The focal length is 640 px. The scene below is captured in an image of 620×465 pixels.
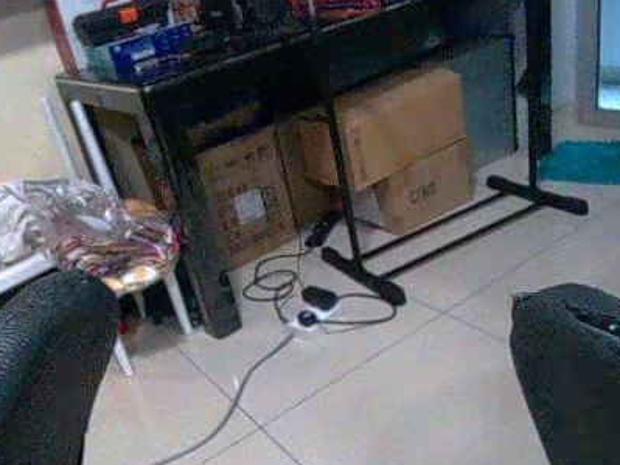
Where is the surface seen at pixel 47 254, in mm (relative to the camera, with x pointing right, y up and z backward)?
(-639, -53, -1506)

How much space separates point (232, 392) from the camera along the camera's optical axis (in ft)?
4.713

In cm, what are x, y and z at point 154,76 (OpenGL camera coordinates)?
(-35.2, 35.1, -143.2)

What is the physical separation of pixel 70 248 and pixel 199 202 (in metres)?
0.321

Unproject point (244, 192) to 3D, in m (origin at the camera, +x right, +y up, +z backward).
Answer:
(-0.194, 0.119, -1.888)

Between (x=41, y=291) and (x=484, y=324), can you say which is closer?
(x=41, y=291)

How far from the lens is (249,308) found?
1.734m

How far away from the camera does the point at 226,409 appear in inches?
54.83

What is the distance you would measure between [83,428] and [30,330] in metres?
0.018

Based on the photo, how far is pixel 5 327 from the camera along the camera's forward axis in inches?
2.91

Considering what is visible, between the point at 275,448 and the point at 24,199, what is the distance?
89.1 centimetres

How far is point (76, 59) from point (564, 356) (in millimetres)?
1893

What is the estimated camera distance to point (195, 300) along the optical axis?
165.1 centimetres

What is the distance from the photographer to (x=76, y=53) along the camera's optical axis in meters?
1.763

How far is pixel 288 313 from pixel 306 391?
0.309 metres

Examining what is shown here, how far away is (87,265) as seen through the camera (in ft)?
4.698

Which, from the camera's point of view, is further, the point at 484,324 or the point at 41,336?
the point at 484,324

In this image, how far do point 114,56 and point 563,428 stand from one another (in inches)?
66.99

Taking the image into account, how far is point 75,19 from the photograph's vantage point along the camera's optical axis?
167.8 centimetres

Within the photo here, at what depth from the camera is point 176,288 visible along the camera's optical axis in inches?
63.35
